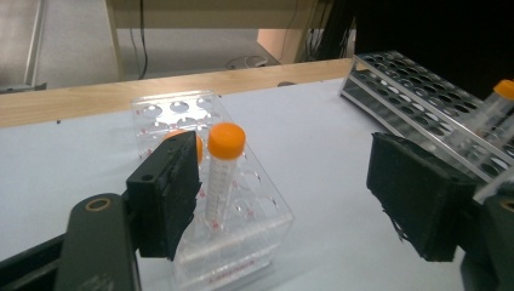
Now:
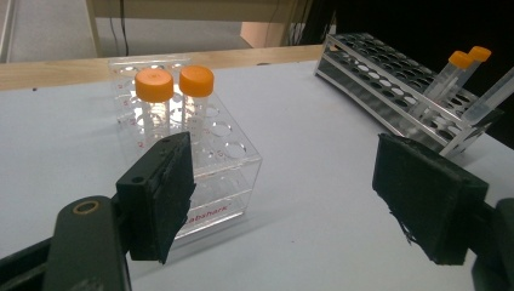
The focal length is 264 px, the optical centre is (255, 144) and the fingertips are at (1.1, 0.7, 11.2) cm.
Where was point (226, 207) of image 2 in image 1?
[253, 262]
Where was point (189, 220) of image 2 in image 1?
[216, 277]
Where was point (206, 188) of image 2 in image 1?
[236, 246]
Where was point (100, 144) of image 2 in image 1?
[121, 183]
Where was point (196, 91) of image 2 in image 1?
[227, 154]
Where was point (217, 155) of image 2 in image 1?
[247, 214]
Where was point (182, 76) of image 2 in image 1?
[211, 139]
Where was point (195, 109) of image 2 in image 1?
[224, 171]
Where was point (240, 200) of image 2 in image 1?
[268, 254]
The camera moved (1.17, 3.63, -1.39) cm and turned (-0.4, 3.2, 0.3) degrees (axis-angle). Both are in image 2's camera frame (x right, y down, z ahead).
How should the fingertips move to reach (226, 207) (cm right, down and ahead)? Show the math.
Same point in image 1: (253, 262)
Lens distortion: small
Corrected for the turn = (253, 262) rotated by (0.4, -3.2, -0.3) degrees = (239, 260)
Shift in y = 260 - 207 = 53 px
Pixels from centre = 260 - 144 = 116 px
Depth = (focal length * move down - pixels from centre * move ahead) / shift = (264 * 3.63 - 116 * (-1.39)) / 53 = (958.32 - (-161.24)) / 53 = 1119.56 / 53 = 21.1 cm
Right of the camera = (x - centre x) * depth / focal length = (226 - 255) * 21.1 / 264 = -2.3 cm
Down from the camera = (y - centre y) * depth / focal length = (207 - 144) * 21.1 / 264 = 5.0 cm
Offset = (right, down, depth) - fingertips = (-2.3, 5.0, 21.1) - (1.1, 0.7, 11.2) = (-3.4, 4.3, 9.9) cm
Between the fingers? no
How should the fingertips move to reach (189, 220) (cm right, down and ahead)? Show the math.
Same point in image 1: (216, 277)
Lens distortion: small
Corrected for the turn = (216, 277) rotated by (0.4, -3.2, -0.3) degrees = (202, 276)
Shift in y = 276 - 220 = 56 px
Pixels from centre = 276 - 144 = 132 px
Depth = (focal length * move down - pixels from centre * move ahead) / shift = (264 * 3.63 - 132 * (-1.39)) / 56 = (958.32 - (-183.48)) / 56 = 1141.8 / 56 = 20.4 cm
Right of the camera = (x - centre x) * depth / focal length = (189 - 255) * 20.4 / 264 = -5.1 cm
Down from the camera = (y - centre y) * depth / focal length = (220 - 144) * 20.4 / 264 = 5.9 cm
Offset = (right, down, depth) - fingertips = (-5.1, 5.9, 20.4) - (1.1, 0.7, 11.2) = (-6.2, 5.2, 9.2) cm
Between the fingers? no
